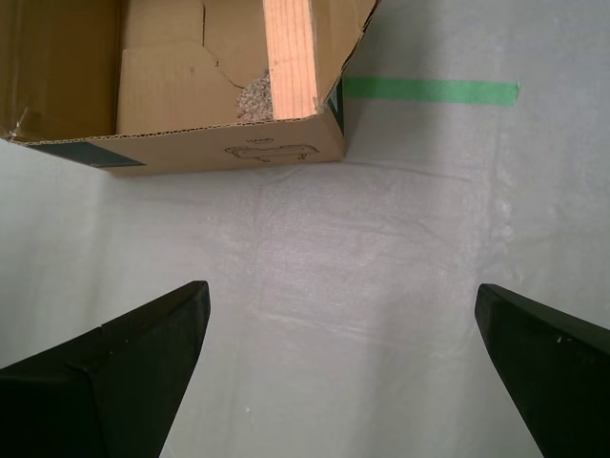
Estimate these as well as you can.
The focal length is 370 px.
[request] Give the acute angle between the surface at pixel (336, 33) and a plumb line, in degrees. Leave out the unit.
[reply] 29
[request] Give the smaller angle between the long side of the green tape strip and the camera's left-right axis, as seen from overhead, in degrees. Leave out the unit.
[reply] 9
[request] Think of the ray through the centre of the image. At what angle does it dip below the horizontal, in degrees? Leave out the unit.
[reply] 75
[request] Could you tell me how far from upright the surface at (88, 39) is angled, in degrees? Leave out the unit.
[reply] 0
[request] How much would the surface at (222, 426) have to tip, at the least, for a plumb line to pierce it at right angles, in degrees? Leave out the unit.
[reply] 0
